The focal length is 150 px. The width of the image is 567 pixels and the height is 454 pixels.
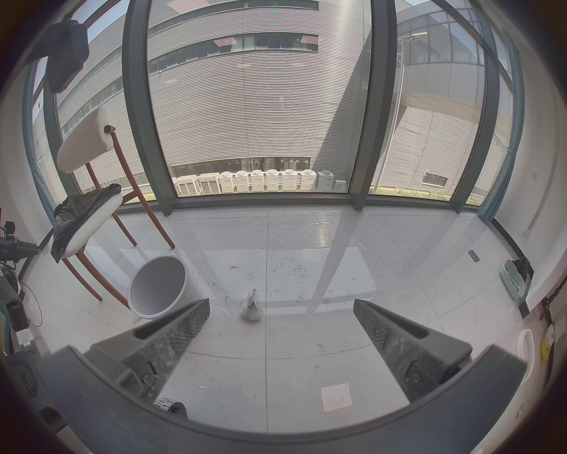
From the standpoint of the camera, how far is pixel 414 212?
1081 mm

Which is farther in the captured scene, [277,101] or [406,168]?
[406,168]

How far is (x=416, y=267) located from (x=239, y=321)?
94.2 cm

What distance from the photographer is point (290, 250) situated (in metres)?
0.799

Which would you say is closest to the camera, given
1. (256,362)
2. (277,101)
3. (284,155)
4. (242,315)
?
(256,362)

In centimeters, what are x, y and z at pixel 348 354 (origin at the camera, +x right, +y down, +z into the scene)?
(23.9, 44.9, 42.3)

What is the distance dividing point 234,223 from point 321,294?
66.7 cm

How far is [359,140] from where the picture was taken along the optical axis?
908 millimetres

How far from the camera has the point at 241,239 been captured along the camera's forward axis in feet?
2.814

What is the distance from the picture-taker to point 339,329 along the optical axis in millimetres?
497

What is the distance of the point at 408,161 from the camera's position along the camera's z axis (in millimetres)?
968

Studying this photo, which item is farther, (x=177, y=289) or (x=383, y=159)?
(x=383, y=159)

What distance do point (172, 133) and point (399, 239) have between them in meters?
1.671

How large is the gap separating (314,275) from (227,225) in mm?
610

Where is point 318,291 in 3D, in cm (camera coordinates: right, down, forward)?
(16.0, 27.3, 62.4)

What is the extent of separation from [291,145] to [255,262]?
0.759m

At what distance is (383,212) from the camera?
1.070 meters

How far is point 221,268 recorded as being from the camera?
709 mm

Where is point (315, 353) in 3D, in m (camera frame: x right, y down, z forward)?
(0.119, 0.437, 0.438)

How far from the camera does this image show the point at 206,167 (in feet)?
3.239

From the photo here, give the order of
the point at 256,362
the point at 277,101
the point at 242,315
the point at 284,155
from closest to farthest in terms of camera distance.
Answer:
the point at 256,362
the point at 242,315
the point at 277,101
the point at 284,155

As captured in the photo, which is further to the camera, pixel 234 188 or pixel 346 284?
pixel 234 188

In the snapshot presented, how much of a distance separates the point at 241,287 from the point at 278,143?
87.1 centimetres
